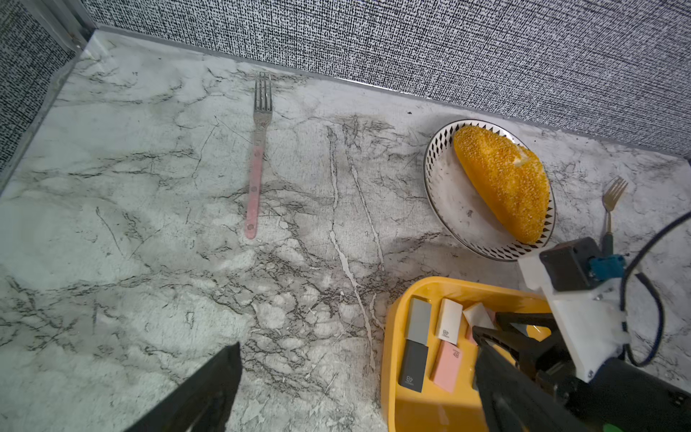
Along the approach vector, what's the offset from the TCP to the pink-handled fork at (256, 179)? [millimeters] Just the number. -> 225
Is the white eraser less than 200 millimetres from where the fingers end? -> Nope
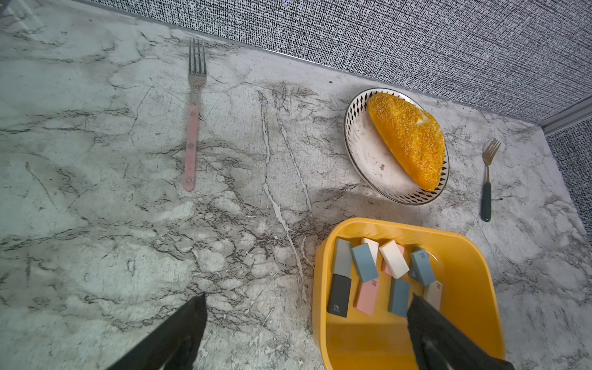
Along the approach vector, what's the offset from the TCP to the pink-handled fork? [millimeters] Just the number. -> 205
Is the white plate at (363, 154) less than 160 millimetres from where the fingers end? -> Nope
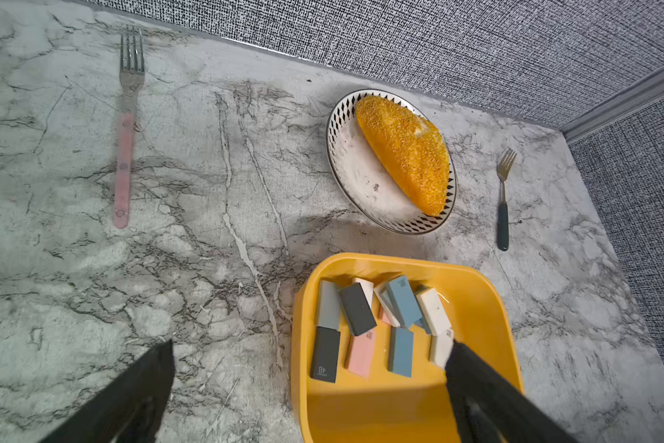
Along the approach vector, what's the offset from the TCP to the pink-handled fork at (126, 138)? [millimeters] Just the number. -> 217
